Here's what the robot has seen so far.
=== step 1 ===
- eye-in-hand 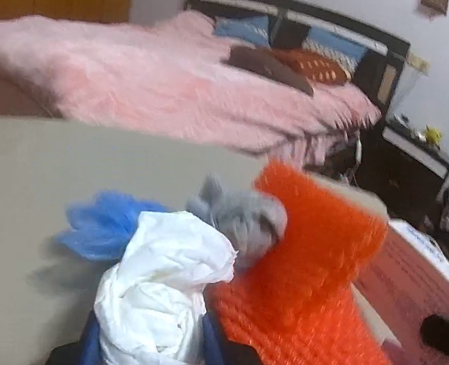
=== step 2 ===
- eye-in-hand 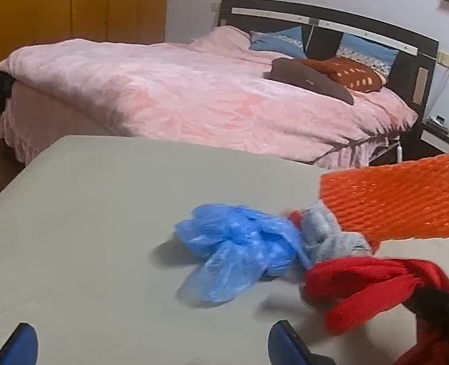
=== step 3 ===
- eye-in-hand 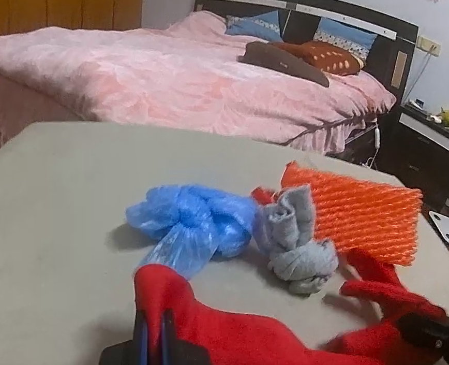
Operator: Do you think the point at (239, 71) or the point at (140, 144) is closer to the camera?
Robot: Between the point at (239, 71) and the point at (140, 144), the one closer to the camera is the point at (140, 144).
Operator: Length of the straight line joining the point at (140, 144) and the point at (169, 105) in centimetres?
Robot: Measured point to point, the point at (140, 144) and the point at (169, 105) are 21.8 centimetres apart.
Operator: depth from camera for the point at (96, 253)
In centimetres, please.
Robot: From the viewpoint of this photo, the point at (96, 253) is 21.3 centimetres away.
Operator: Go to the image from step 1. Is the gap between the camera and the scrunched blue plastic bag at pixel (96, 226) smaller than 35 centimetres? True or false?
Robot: true
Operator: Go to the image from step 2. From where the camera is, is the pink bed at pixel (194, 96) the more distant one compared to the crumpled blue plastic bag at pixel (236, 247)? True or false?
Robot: true
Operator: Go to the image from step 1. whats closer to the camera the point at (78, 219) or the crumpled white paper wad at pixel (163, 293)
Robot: Of the point at (78, 219) and the crumpled white paper wad at pixel (163, 293), nearest the camera position is the crumpled white paper wad at pixel (163, 293).
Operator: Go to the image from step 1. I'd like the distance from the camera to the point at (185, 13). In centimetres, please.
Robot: The distance from the camera to the point at (185, 13) is 238.3 centimetres.
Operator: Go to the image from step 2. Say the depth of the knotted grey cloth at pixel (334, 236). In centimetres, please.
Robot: Looking through the camera, the knotted grey cloth at pixel (334, 236) is about 23.4 centimetres away.
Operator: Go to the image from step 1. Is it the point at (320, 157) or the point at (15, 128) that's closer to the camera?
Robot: Between the point at (15, 128) and the point at (320, 157), the nearer to the camera turns out to be the point at (15, 128).
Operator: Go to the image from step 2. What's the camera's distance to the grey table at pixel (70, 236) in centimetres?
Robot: The grey table at pixel (70, 236) appears at a camera distance of 23.7 centimetres.
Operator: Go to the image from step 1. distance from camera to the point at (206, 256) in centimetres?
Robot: The range from the camera to the point at (206, 256) is 12.2 centimetres.
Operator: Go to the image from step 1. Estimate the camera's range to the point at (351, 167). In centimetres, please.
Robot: The camera is separated from the point at (351, 167) by 171.7 centimetres.
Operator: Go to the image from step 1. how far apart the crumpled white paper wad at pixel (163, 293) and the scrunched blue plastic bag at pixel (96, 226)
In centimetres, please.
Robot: The 3D distance between the crumpled white paper wad at pixel (163, 293) and the scrunched blue plastic bag at pixel (96, 226) comes to 7.4 centimetres.
